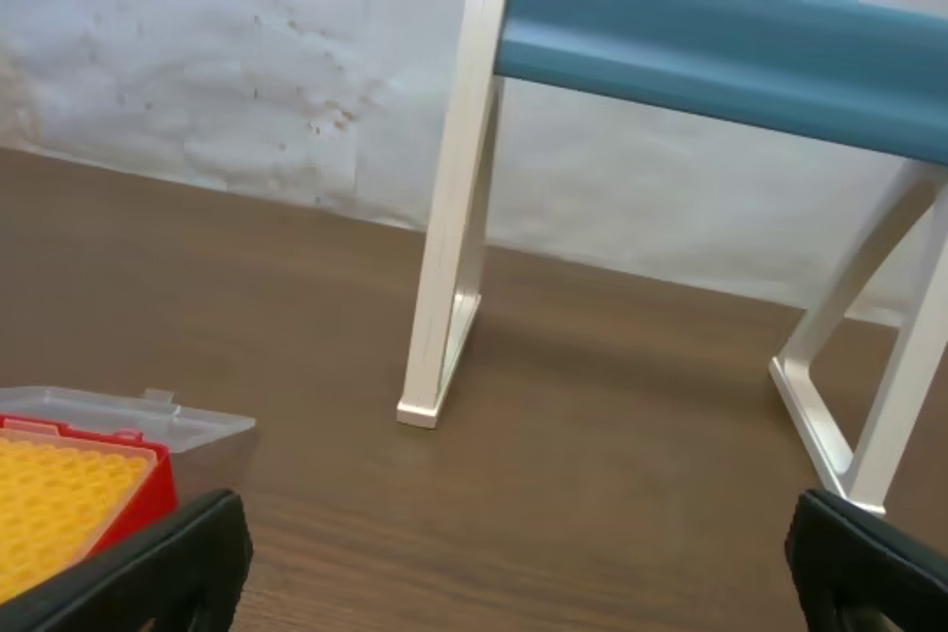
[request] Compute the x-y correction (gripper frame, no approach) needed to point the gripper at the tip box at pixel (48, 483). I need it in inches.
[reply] 7.1 in to the left and 3.3 in down
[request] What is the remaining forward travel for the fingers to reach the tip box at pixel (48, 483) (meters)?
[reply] 0.085 m
